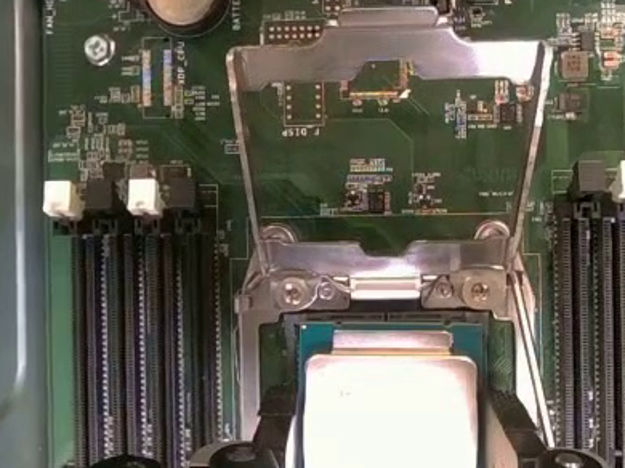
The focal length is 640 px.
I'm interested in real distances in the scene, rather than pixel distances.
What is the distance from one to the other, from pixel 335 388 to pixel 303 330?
16mm

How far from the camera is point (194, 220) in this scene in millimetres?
157

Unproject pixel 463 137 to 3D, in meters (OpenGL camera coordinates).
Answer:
(0.039, 0.025, -0.160)

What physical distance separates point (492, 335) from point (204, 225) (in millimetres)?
79

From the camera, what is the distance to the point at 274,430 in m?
0.131

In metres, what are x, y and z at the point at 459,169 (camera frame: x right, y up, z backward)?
(0.038, 0.017, -0.161)

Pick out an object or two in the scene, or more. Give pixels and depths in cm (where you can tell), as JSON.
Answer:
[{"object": "green motherboard", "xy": [146, 95], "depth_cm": 16.7}, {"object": "cpu cover", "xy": [379, 37]}]

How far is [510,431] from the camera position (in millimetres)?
128

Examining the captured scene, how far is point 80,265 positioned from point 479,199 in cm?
10.4

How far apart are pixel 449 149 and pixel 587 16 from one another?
49 mm

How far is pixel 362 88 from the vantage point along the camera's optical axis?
0.162 metres

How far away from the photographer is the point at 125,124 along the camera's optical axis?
0.168 metres

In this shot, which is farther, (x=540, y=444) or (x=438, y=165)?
(x=438, y=165)

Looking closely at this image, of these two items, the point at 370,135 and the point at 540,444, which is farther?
the point at 370,135

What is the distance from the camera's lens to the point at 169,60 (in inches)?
6.54

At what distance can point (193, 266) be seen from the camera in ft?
0.538

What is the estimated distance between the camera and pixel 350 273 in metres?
0.161

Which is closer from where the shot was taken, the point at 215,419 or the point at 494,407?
the point at 494,407
